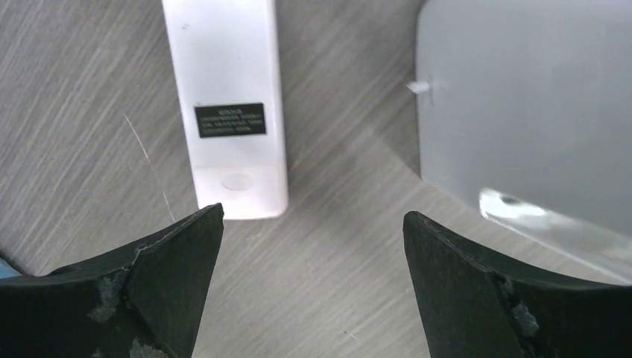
Does the white remote control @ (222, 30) lie on the left-hand or right-hand side of the gripper?
Left
Work out how far the white remote control is from the camera's viewpoint. No need to be exact.
16 cm
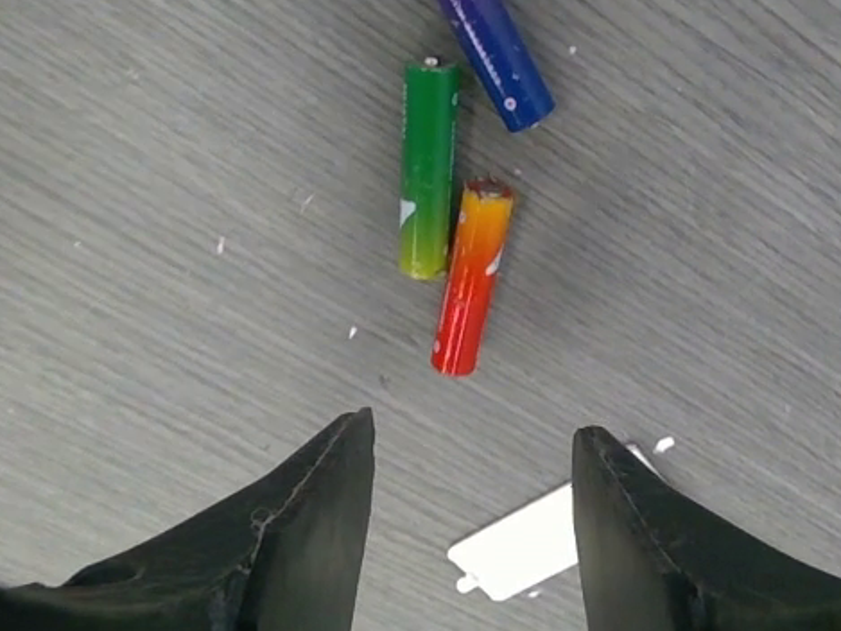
Work out how far the purple battery @ (467, 11) is from the camera's viewpoint. No need to be exact.
14 cm
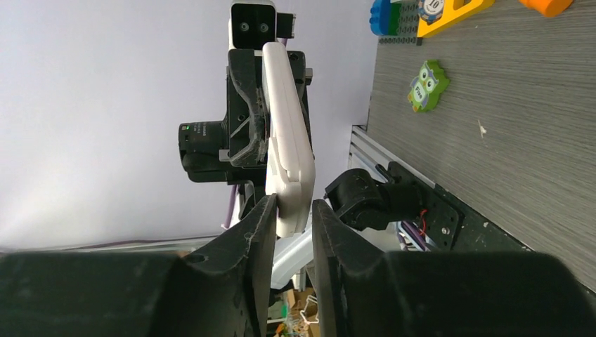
Work out how far the green owl is from the camera's viewpoint. No need to be exact.
44 cm
